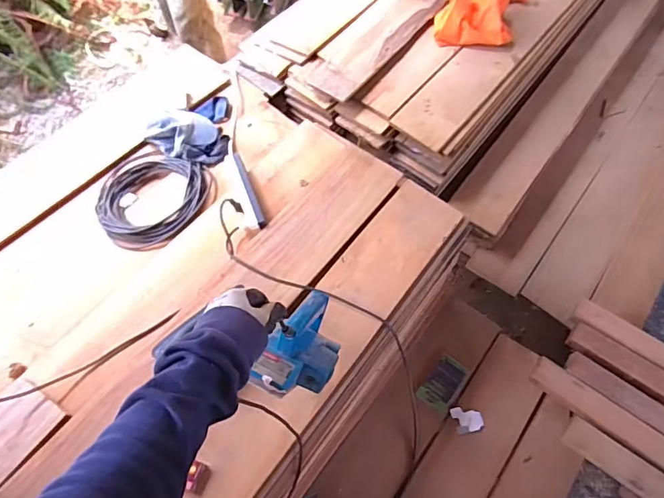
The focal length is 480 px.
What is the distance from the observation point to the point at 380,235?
4.126 feet

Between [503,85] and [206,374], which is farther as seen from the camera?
[503,85]

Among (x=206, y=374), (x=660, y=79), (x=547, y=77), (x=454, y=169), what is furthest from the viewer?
(x=660, y=79)

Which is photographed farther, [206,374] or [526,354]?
[526,354]

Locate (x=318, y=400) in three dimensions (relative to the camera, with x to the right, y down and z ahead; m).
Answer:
(-0.027, 0.326, 1.042)

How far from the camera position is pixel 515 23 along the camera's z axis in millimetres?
1786

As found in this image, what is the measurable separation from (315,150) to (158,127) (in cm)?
48.4

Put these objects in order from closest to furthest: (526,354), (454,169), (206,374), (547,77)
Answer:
(206,374)
(526,354)
(454,169)
(547,77)

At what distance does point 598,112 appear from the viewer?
1.946 metres

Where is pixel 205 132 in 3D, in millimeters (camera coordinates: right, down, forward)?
(-376, -349, 1478)

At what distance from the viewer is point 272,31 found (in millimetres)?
1704

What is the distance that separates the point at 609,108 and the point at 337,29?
1203 millimetres

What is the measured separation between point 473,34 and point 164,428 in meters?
1.696

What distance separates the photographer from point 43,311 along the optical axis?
4.133 feet

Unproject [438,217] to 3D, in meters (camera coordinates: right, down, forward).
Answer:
(0.287, -0.085, 1.272)

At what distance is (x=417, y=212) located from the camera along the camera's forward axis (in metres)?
1.286

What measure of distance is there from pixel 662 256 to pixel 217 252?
151.3 cm

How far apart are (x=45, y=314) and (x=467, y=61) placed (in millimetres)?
1508

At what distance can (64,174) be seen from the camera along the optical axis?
1463 millimetres

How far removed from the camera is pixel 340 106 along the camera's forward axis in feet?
5.185

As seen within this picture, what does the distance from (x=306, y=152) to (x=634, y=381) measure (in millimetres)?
1100

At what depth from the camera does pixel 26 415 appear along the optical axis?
1.104 meters
